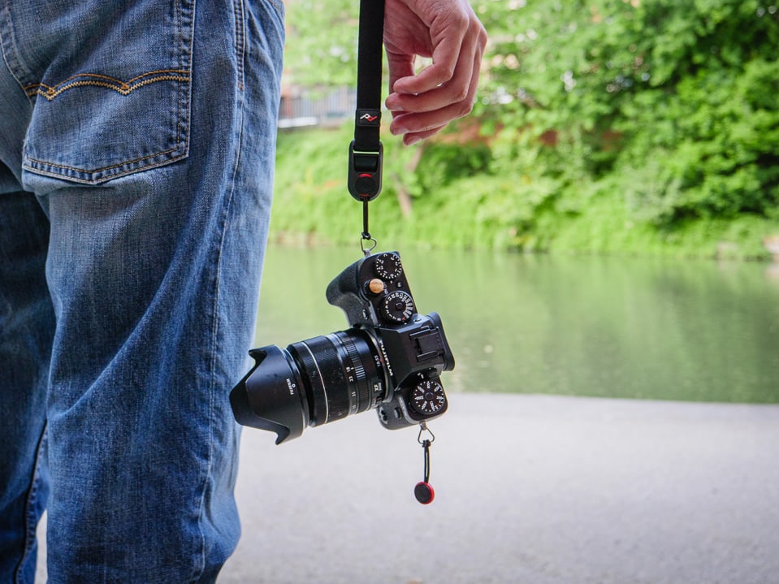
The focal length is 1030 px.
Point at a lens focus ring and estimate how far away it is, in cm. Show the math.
Location: (339, 374)
Edges: (321, 336), (357, 412)
Apparent span = √((357 - 321)² + (412 - 336)²) = 84 px
Real span ≈ 6.0 cm
Distance from the camera = focal length × real span / apparent span = 1030 × 6.0 / 84 = 73.6 cm
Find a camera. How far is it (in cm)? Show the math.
Location: (352, 360)
Edges: (238, 421), (438, 316)
Apparent span = √((438 - 238)² + (421 - 316)²) = 226 px
Real span ≈ 16.5 cm
Distance from the camera = focal length × real span / apparent span = 1030 × 16.5 / 226 = 75.2 cm
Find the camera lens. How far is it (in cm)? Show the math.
Location: (311, 382)
Edges: (232, 407), (383, 360)
Apparent span = √((383 - 232)² + (407 - 360)²) = 158 px
Real span ≈ 11.0 cm
Distance from the camera = focal length × real span / apparent span = 1030 × 11.0 / 158 = 71.7 cm
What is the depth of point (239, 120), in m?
0.65
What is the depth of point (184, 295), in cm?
62.4
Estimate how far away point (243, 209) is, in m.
0.65
